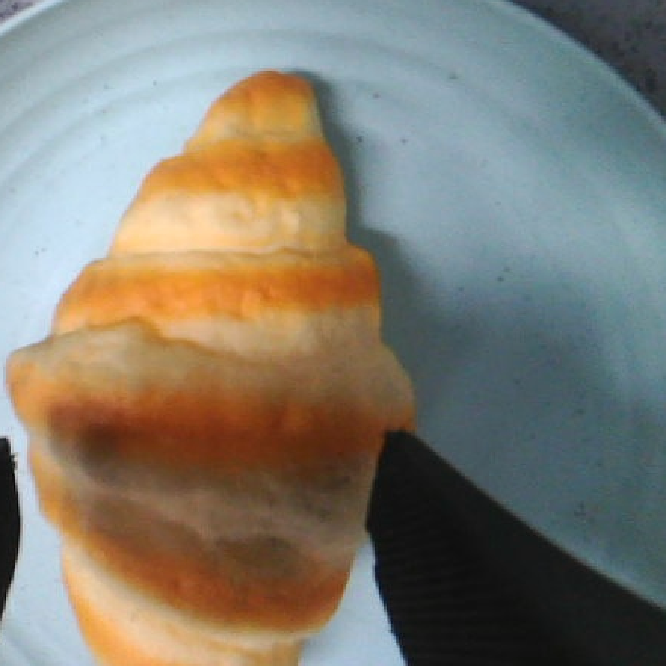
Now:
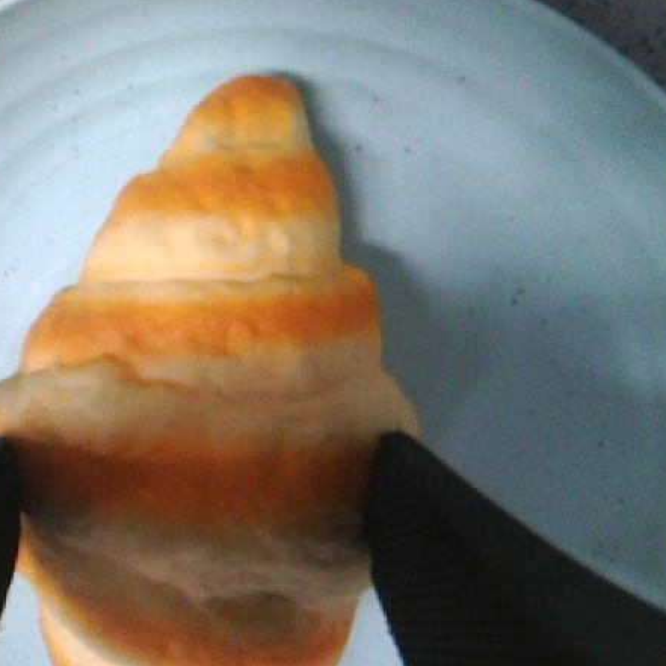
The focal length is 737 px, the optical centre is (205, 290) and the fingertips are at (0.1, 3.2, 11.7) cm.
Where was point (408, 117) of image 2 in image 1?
[405, 111]
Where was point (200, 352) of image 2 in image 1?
[216, 315]
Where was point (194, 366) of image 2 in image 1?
[211, 327]
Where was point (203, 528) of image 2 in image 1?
[215, 473]
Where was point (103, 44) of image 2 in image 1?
[132, 43]
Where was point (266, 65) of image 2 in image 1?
[280, 63]
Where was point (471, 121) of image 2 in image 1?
[461, 115]
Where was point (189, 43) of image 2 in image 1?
[210, 43]
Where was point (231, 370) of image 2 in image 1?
[244, 332]
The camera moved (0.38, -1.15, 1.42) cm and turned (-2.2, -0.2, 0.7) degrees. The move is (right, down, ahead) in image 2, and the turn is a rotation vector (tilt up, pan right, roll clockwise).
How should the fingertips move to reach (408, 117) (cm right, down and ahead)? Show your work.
Match in image 1: (405, 111)
Lens distortion: small
Corrected for the turn = (405, 111) rotated by (2.2, 0.2, -0.7) degrees = (407, 78)
Parallax in y = 78 - 117 = -39 px
Pixels from centre = 78 - 290 = -212 px
Depth = (focal length * move down - pixels from centre * move ahead) / parallax = (737 * (-1.15) - (-212) * 1.42) / (-39) = (-847.55 - (-301.04)) / (-39) = -546.51 / (-39) = 14.0 cm
Right of the camera = (x - centre x) * depth / focal length = (408 - 205) * 14.0 / 737 = 3.9 cm
Down from the camera = (y - centre y) * depth / focal length = (117 - 290) * 14.0 / 737 = -3.3 cm
Offset = (right, down, depth) - fingertips = (3.9, -3.3, 14.0) - (0.1, 3.2, 11.7) = (3.8, -6.5, 2.3) cm
Would the fingertips close on that exact spot? no
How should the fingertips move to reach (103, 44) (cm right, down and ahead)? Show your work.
Match in image 1: (132, 43)
Lens distortion: small
Corrected for the turn = (132, 43) rotated by (2.2, 0.2, -0.7) degrees = (130, 12)
Parallax in y = 12 - 44 = -32 px
Pixels from centre = 12 - 290 = -278 px
Depth = (focal length * move down - pixels from centre * move ahead) / parallax = (737 * (-1.15) - (-278) * 1.42) / (-32) = (-847.55 - (-394.76)) / (-32) = -452.79 / (-32) = 14.1 cm
Right of the camera = (x - centre x) * depth / focal length = (103 - 205) * 14.1 / 737 = -2.0 cm
Down from the camera = (y - centre y) * depth / focal length = (44 - 290) * 14.1 / 737 = -4.7 cm
Offset = (right, down, depth) - fingertips = (-2.0, -4.7, 14.1) - (0.1, 3.2, 11.7) = (-2.1, -7.9, 2.4) cm
Would the fingertips close on that exact spot? no
